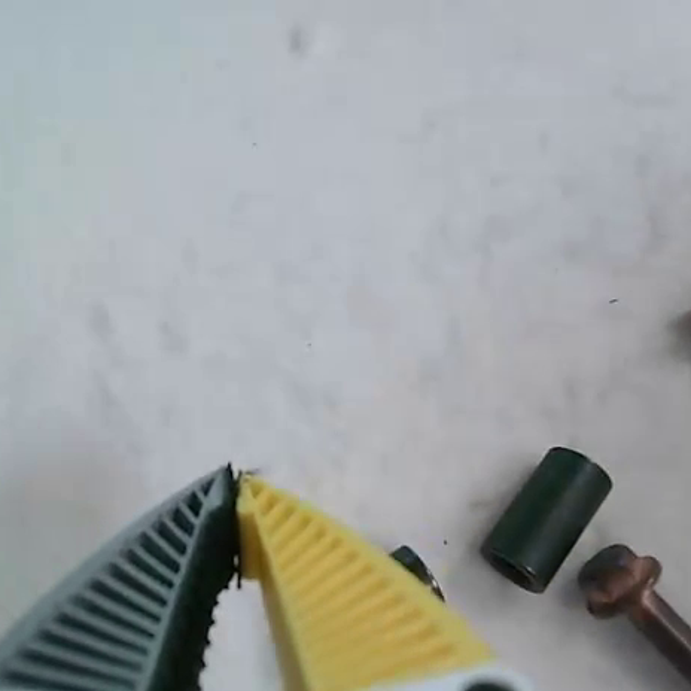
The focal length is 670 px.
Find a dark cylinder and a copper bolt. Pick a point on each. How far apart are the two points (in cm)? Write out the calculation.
Dark cylinder: pixel (529, 544), depth ≈ 16.2 cm
Copper bolt: pixel (618, 580), depth ≈ 15.4 cm
Offset across the image ≈ 1.9 cm
Depth offset = 16.2 - 15.4 = 0.8 cm
Straight-line distance = √(offset across the image² + depth offset²) = √(1.9² + 0.8²) = 2.1 cm
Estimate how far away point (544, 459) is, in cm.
17.9
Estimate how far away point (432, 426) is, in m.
0.185
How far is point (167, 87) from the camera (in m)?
0.231
